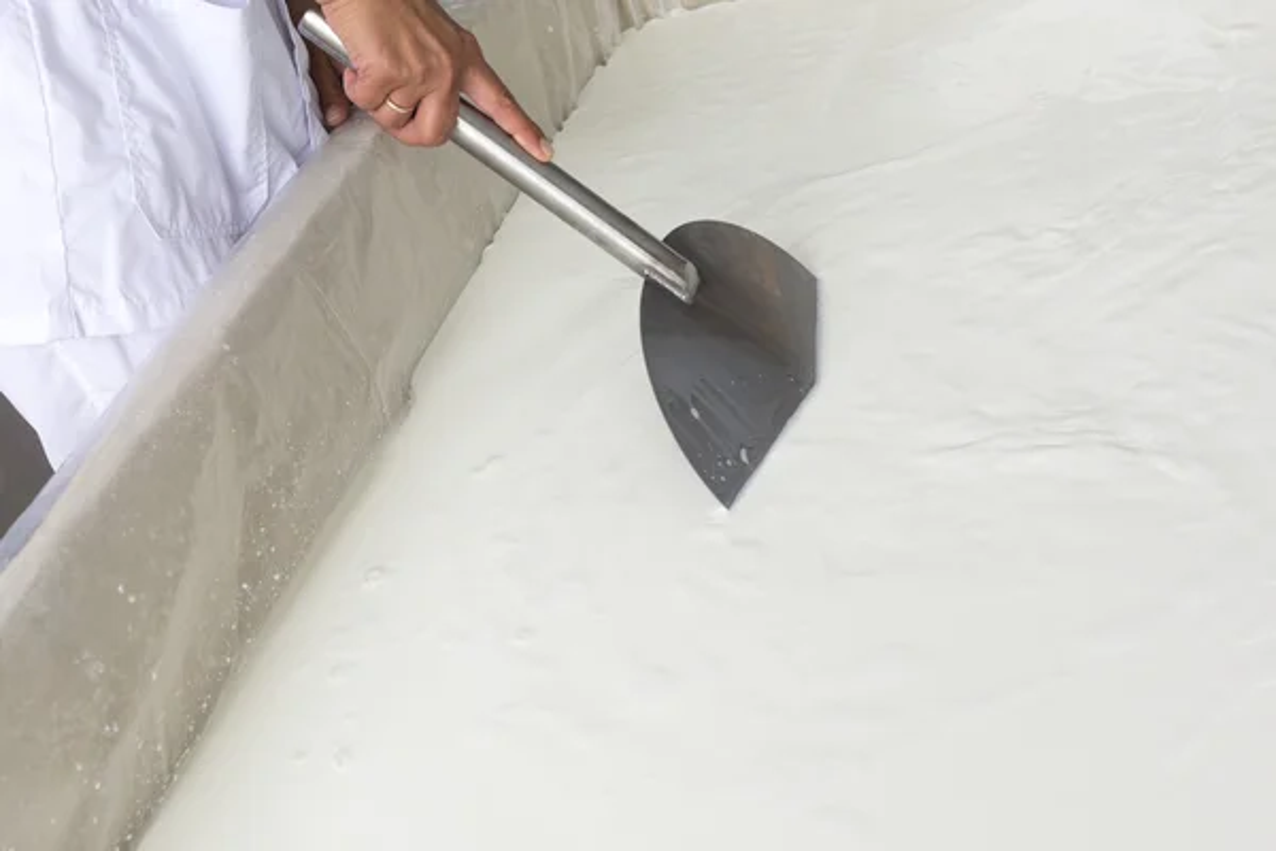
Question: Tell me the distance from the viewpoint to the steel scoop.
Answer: 4.6ft.

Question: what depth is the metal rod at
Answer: 4.4ft.

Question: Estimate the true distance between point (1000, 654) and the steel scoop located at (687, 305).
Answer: 1.1ft.

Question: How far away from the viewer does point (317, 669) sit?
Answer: 4.3ft.

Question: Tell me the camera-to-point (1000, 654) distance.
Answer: 4.0ft.

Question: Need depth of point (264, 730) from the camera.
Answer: 4.2ft.

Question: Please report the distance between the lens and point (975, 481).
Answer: 4.3ft.

